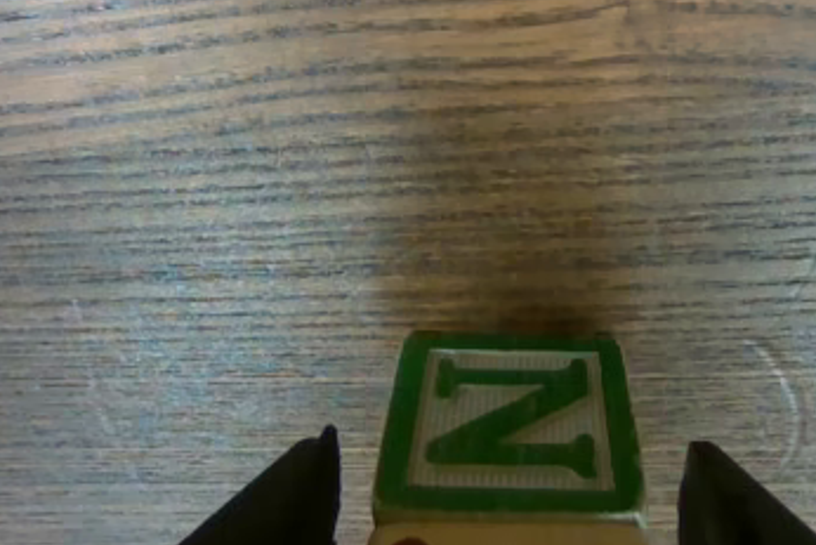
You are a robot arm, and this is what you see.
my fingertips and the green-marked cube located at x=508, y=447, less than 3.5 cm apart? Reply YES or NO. YES
